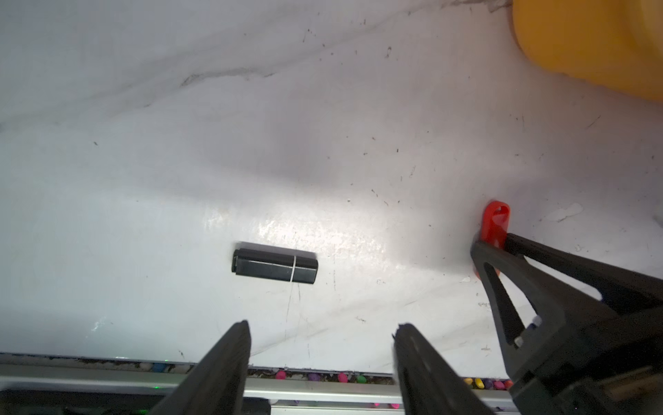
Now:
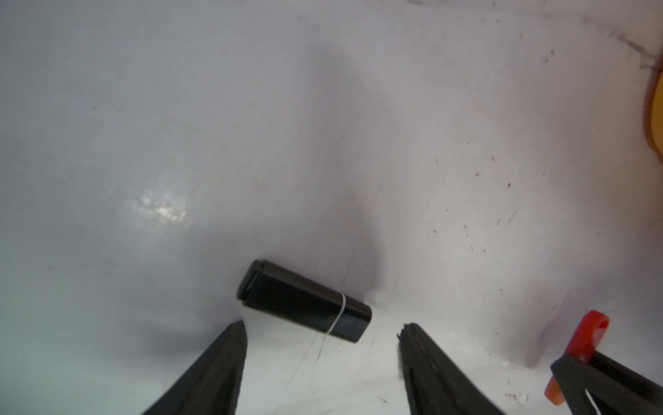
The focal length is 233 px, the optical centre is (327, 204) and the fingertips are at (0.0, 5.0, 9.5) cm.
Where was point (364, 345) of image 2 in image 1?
[328, 285]
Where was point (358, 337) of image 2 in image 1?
[314, 280]
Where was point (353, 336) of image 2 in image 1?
[310, 280]
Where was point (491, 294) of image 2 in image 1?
[422, 230]
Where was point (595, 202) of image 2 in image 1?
[498, 131]
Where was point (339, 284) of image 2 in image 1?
[293, 249]
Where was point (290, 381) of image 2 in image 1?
[287, 314]
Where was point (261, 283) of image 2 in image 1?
[240, 261]
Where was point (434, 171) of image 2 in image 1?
[330, 163]
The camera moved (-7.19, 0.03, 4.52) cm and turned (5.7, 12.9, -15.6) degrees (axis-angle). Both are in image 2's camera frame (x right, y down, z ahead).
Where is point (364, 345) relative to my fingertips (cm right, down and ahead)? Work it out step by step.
In image 1: (328, 285)
Lens distortion: small
Corrected for the turn = (328, 285) rotated by (-5.7, -12.9, 15.6) degrees = (247, 305)
Parallax in x = 247 - 364 = -117 px
Pixels from centre = 247 - 327 = -80 px
Depth = (focal length × move right - pixels from centre × move ahead) / parallax = (233 × (-7.19) - (-80) × 4.52) / (-117) = (-1675.27 - (-361.6)) / (-117) = -1313.67 / (-117) = 11.2 cm
Right of the camera ≈ 1.8 cm
Down from the camera ≈ 6.3 cm
Offset = (right, down, depth) - fingertips = (1.8, 6.3, 11.2) - (0.0, 5.0, 9.5) = (1.8, 1.3, 1.7) cm
Between the fingers? no
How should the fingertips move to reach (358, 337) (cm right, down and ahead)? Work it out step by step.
In image 1: (314, 280)
Lens distortion: small
Corrected for the turn = (314, 280) rotated by (-5.7, -12.9, 15.6) degrees = (233, 297)
Parallax in x = 233 - 358 = -125 px
Pixels from centre = 233 - 327 = -94 px
Depth = (focal length × move right - pixels from centre × move ahead) / parallax = (233 × (-7.19) - (-94) × 4.52) / (-125) = (-1675.27 - (-424.88)) / (-125) = -1250.39 / (-125) = 10.0 cm
Right of the camera ≈ 1.4 cm
Down from the camera ≈ 5.3 cm
Offset = (right, down, depth) - fingertips = (1.4, 5.3, 10.0) - (0.0, 5.0, 9.5) = (1.4, 0.3, 0.5) cm
Between the fingers? yes
